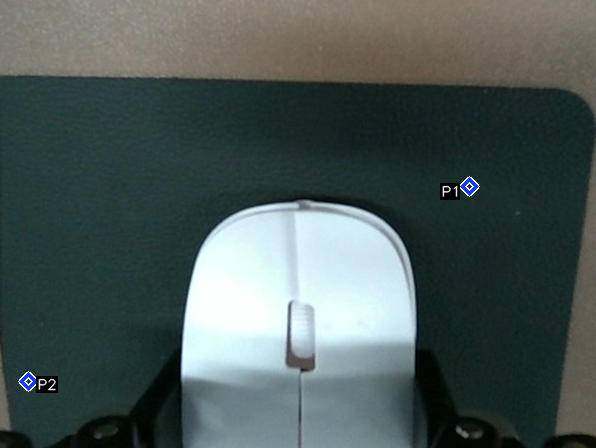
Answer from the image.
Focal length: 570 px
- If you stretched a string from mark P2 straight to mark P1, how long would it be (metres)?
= 0.138
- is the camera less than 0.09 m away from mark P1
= no
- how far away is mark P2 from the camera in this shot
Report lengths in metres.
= 0.173
